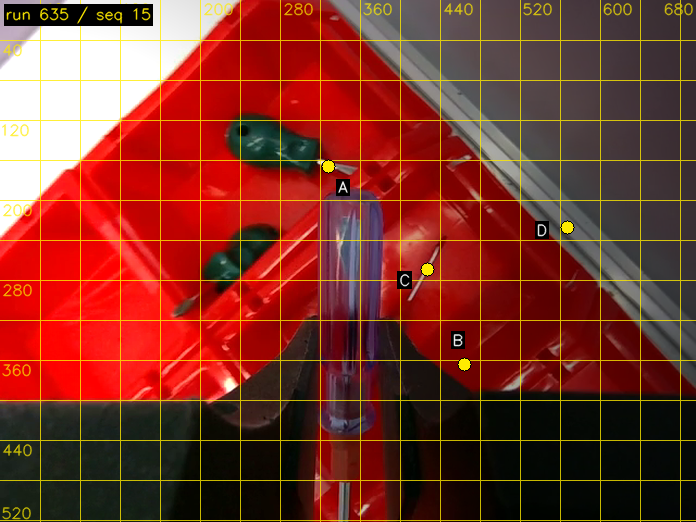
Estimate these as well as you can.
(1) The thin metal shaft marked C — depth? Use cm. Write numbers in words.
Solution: Twenty-eight centimetres.
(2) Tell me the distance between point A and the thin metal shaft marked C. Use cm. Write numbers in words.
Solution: Nine centimetres.
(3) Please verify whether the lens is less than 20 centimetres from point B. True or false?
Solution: False.
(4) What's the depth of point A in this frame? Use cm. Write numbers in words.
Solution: Twenty-nine centimetres.
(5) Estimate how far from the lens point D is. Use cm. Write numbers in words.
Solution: Twenty-nine centimetres.
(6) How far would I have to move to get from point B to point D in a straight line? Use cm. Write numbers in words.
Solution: Twelve centimetres.
